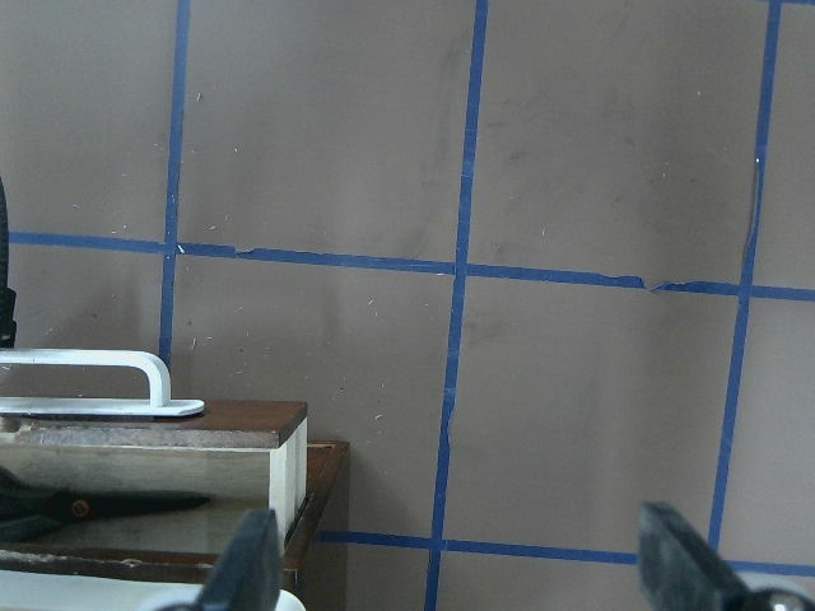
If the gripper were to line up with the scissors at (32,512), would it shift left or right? left
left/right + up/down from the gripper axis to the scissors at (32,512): left 25.9 centimeters, down 9.8 centimeters
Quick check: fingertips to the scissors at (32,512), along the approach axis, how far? about 20.9 centimeters
